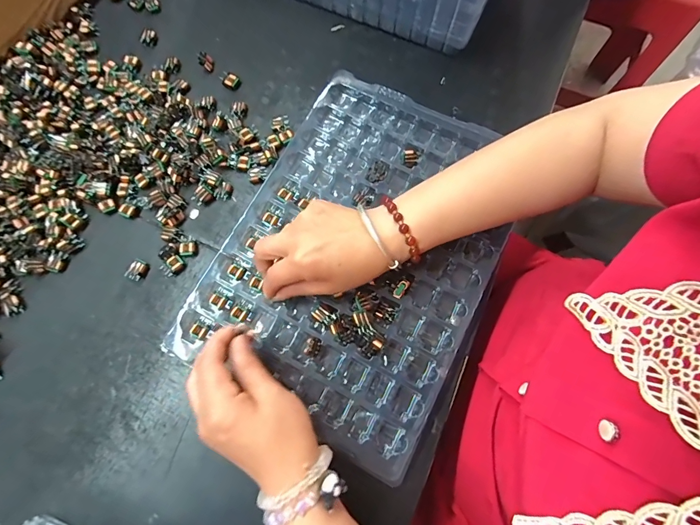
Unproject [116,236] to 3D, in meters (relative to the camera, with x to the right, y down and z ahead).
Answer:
(-0.238, -0.026, 0.359)

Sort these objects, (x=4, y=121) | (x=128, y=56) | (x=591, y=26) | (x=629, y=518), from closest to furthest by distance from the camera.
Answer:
(x=629, y=518) < (x=4, y=121) < (x=128, y=56) < (x=591, y=26)

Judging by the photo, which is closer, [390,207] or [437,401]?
[390,207]

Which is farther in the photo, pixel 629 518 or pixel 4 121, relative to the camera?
pixel 4 121

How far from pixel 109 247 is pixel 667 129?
0.466 m

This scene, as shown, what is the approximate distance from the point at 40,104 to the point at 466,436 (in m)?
0.558

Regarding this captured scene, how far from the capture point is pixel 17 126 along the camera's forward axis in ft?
1.183

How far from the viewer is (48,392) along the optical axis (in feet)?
1.066

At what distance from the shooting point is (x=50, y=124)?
1.218ft

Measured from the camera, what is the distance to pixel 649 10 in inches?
29.31

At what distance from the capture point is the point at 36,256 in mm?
346

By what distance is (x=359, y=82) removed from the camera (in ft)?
1.269

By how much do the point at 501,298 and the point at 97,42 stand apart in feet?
1.887

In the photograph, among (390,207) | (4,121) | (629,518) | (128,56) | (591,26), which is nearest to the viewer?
(629,518)

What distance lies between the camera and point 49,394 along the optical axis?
12.77 inches

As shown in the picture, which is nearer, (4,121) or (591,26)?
(4,121)

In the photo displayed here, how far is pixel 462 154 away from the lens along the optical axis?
0.380m

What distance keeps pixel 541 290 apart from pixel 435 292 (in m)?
0.123

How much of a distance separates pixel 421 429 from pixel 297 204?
24.0cm

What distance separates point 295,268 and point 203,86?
28.1 centimetres

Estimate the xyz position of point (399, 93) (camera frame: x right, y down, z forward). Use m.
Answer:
(0.053, -0.179, 0.375)

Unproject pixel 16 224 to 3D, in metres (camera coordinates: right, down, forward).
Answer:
(-0.330, -0.038, 0.350)

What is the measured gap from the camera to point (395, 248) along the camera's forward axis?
0.280m
